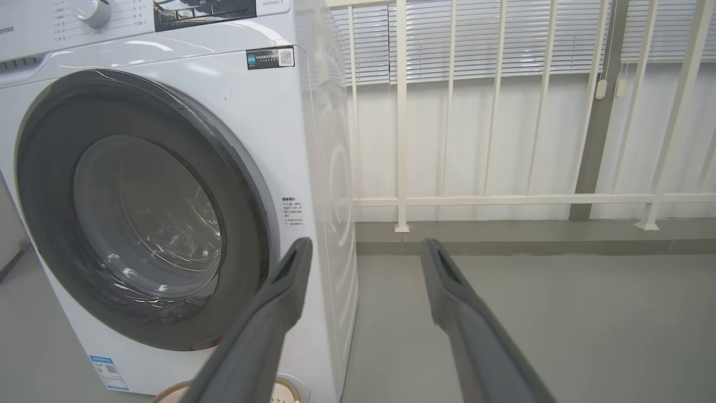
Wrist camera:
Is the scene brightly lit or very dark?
The scene is brightly lit.
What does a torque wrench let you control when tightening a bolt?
It lets you control how much turning force is applied to the bolt.
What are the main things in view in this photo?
A white front-loading washing machine, a pale railing, window blinds, a grey floor and two dark gripper fingers are in view.
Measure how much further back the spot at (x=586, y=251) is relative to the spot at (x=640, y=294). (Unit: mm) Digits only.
294
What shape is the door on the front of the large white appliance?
The door is round.
